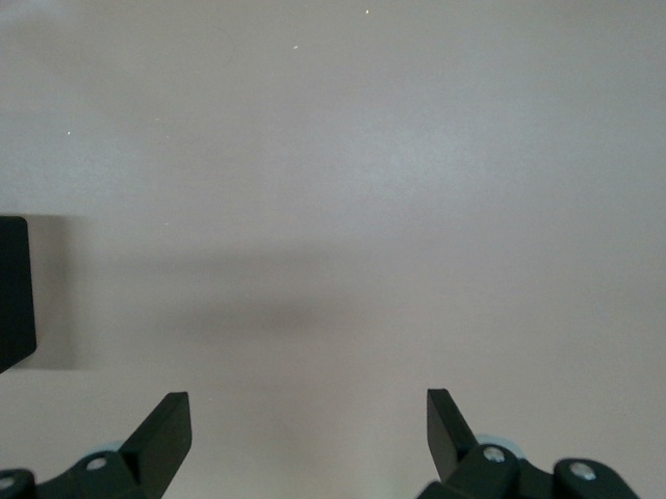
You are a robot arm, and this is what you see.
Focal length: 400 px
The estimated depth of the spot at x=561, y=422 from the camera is 25.3 inches.
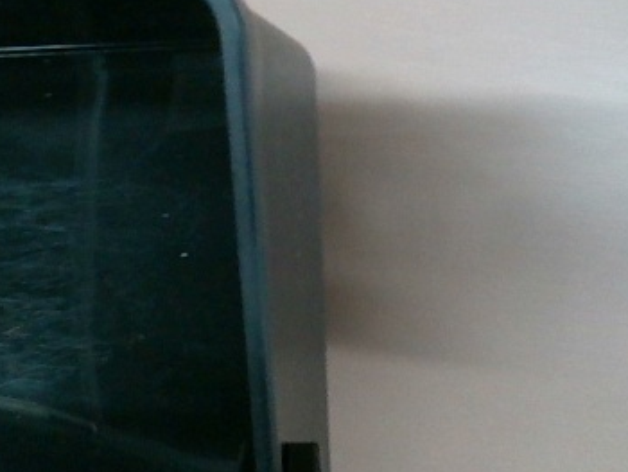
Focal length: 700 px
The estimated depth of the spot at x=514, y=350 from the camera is 11.5 inches.
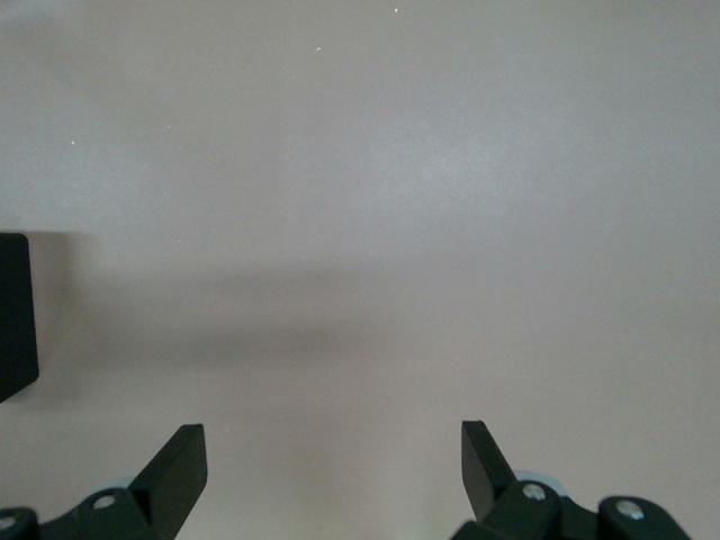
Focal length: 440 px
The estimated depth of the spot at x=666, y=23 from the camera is 22.0 inches.
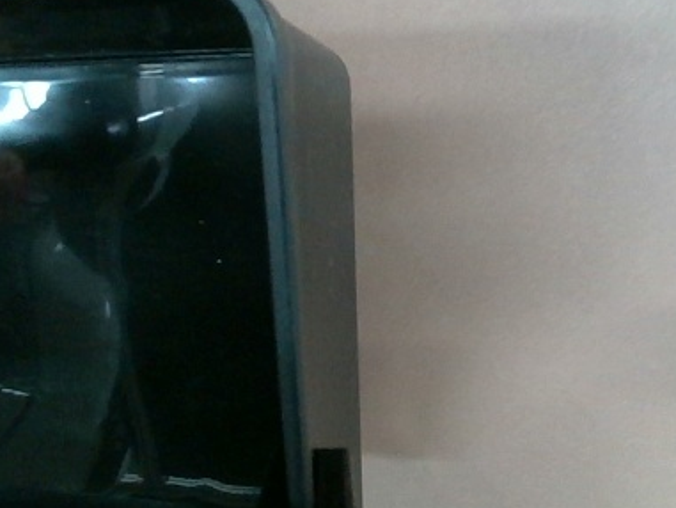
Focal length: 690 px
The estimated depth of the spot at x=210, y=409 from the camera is 9.2 inches.
